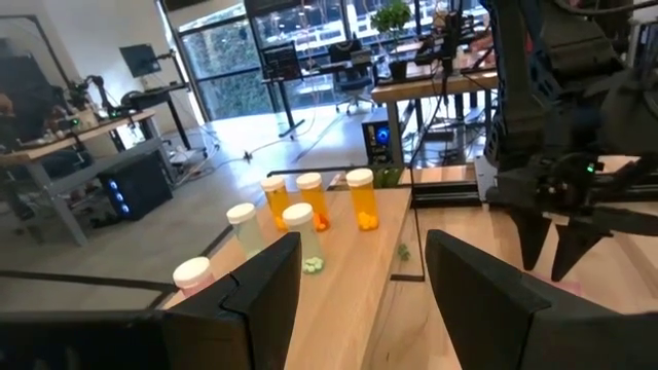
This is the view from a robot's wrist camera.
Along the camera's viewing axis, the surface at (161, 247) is two hundred forty-nine centimetres out.
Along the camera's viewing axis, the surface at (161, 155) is three hundred thirty-five centimetres out.
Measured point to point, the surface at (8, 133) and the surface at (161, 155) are one hundred fourteen centimetres apart.
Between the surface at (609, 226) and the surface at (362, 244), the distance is twenty-four centimetres.
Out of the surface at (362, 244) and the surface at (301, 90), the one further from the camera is the surface at (301, 90).
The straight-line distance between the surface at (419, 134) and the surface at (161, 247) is two hundred twenty-nine centimetres.
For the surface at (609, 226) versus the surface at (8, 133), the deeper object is the surface at (8, 133).
